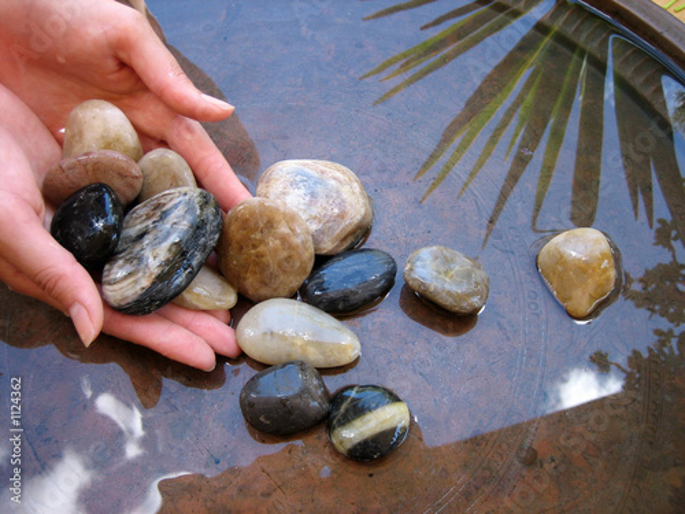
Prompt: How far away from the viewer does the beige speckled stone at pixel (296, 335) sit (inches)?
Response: approx. 12.3in

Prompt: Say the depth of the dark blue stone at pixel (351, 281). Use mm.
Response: approx. 330mm

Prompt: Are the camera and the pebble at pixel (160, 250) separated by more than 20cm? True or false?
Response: true

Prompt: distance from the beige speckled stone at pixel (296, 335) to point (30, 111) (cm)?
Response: approx. 19.2cm

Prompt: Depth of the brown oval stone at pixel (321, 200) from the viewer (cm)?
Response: approx. 34.6cm

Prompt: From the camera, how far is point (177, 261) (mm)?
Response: approx. 302mm

